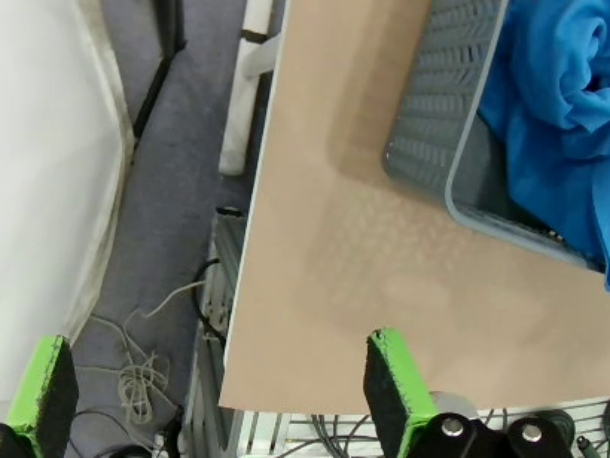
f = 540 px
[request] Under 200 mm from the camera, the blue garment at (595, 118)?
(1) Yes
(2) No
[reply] (2) No
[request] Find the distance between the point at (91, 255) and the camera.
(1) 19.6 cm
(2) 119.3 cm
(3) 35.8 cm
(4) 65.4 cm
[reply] (2) 119.3 cm
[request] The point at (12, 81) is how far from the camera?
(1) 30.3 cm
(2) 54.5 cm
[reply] (2) 54.5 cm
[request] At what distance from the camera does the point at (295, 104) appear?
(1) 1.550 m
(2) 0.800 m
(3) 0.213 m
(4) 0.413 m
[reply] (4) 0.413 m
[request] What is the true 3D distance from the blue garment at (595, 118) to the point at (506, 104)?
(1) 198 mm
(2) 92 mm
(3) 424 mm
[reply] (2) 92 mm
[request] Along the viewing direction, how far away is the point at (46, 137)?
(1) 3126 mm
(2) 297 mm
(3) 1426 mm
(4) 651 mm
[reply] (4) 651 mm
